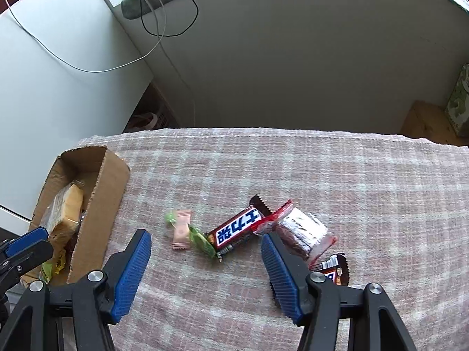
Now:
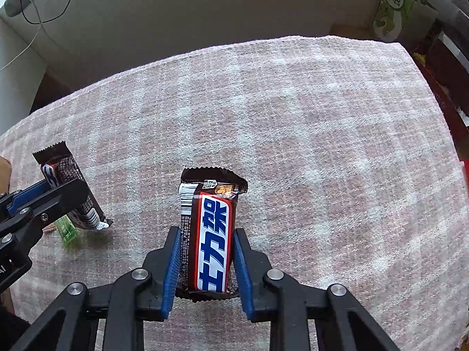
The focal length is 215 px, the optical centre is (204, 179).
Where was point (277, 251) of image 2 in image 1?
hidden
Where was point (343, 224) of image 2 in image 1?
[403, 285]
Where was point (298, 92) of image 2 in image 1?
[397, 188]
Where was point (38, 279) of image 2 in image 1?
[148, 286]
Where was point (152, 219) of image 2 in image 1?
hidden
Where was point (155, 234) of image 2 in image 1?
hidden
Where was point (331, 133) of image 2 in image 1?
[411, 223]
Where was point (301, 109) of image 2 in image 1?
[397, 202]
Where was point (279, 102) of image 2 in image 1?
[385, 195]
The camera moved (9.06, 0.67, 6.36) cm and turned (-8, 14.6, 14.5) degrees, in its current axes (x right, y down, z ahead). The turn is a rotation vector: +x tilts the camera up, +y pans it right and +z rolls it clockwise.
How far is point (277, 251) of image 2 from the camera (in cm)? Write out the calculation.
Same point in image 1: hidden, so can't triangulate
Estimated depth ≈ 13.4 cm
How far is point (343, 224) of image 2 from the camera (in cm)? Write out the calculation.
Same point in image 1: (403, 285)
Lens distortion: too large to triangulate
Estimated depth ≈ 12.8 cm
